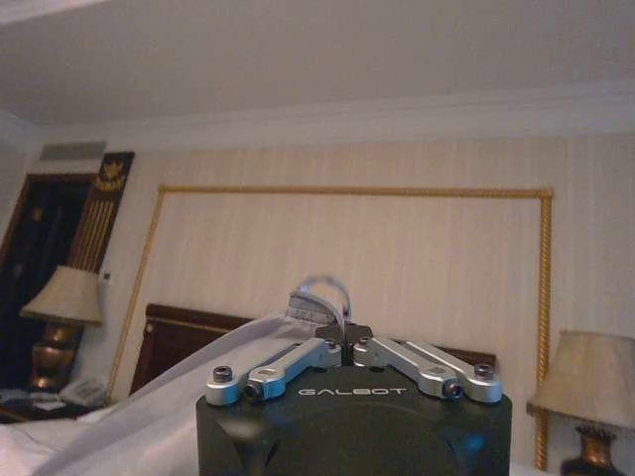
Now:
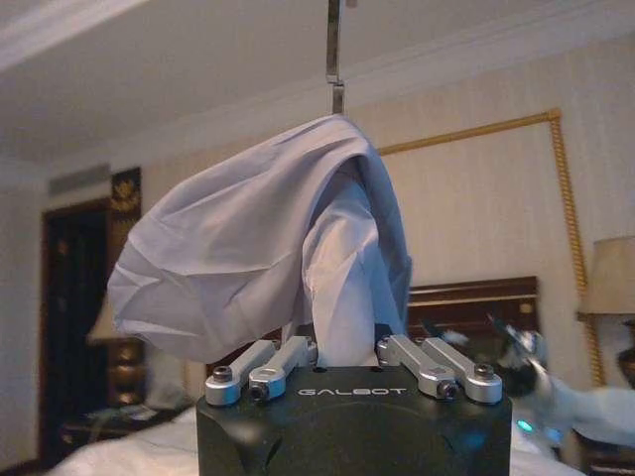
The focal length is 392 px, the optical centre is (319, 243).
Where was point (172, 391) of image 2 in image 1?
[92, 386]
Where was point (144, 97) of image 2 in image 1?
[152, 84]
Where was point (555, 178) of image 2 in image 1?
[536, 257]
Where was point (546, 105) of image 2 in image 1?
[542, 183]
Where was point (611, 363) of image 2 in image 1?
[556, 470]
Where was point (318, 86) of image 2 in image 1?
[324, 114]
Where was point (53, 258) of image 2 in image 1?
[23, 221]
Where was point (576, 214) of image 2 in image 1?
[551, 300]
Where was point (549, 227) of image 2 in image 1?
[520, 307]
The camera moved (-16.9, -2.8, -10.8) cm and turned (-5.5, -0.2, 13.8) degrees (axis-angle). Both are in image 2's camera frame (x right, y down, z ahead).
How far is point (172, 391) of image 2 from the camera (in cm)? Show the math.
In image 1: (92, 386)
Lens distortion: small
With the camera's turn undone = (92, 386) rotated by (5.5, 0.2, -13.8) degrees = (137, 392)
Disparity in x = 137 - 172 = -35 px
Pixels from centre = 137 - 319 = -182 px
Depth = (focal length * move right - pixels from centre * move ahead) / disparity = (392 * (-16.9) - (-182) * (-10.8)) / (-35) = (-6624.8 - 1965.6) / (-35) = -8590.4 / (-35) = 245.4 cm
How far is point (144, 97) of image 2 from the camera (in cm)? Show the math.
In image 1: (152, 84)
Lens distortion: small
With the camera's turn undone = (152, 84) rotated by (5.5, 0.2, -13.8) degrees = (108, 86)
Disparity in x = 108 - 144 = -36 px
Pixels from centre = 108 - 319 = -211 px
Depth = (focal length * move right - pixels from centre * move ahead) / disparity = (392 * (-16.9) - (-211) * (-10.8)) / (-36) = (-6624.8 - 2278.8) / (-36) = -8903.6 / (-36) = 247.3 cm
